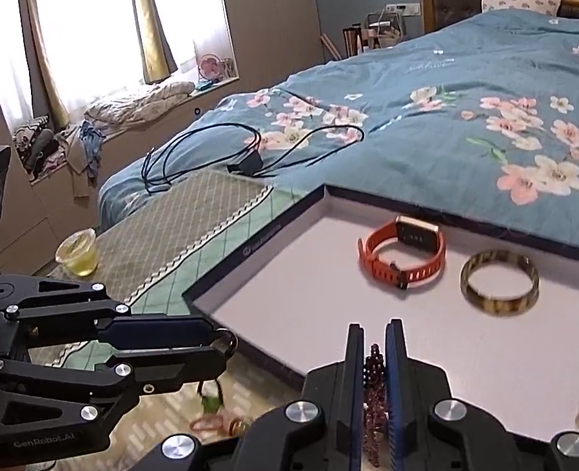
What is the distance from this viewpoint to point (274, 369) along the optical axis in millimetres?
248

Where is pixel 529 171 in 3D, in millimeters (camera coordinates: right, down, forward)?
(343, -95, 492)

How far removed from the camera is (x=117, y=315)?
0.622 ft

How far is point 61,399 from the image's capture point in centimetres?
13.3

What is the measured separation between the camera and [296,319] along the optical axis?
0.30m

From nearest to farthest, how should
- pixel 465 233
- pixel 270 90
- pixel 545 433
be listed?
1. pixel 545 433
2. pixel 465 233
3. pixel 270 90

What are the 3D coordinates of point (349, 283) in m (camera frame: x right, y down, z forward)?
(0.048, 0.039, 0.317)

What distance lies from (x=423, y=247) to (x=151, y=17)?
2.56m

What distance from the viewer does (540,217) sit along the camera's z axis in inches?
16.79

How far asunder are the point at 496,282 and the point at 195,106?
7.626 ft

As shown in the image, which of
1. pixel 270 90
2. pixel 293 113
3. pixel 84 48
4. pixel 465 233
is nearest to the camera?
pixel 465 233

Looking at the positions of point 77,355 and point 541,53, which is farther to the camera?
point 541,53

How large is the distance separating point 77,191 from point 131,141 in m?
0.41

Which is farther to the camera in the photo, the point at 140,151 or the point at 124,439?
the point at 140,151

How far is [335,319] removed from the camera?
28.9 centimetres

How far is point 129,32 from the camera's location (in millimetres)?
2222

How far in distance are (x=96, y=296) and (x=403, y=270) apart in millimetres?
214

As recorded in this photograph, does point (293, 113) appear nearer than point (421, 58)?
Yes

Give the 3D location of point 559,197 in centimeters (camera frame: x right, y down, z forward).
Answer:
(35.9, -5.4, 44.1)

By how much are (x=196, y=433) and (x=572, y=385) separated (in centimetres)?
24.4

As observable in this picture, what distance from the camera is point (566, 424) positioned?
0.17 metres

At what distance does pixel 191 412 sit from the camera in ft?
0.82

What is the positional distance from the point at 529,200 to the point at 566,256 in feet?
0.75
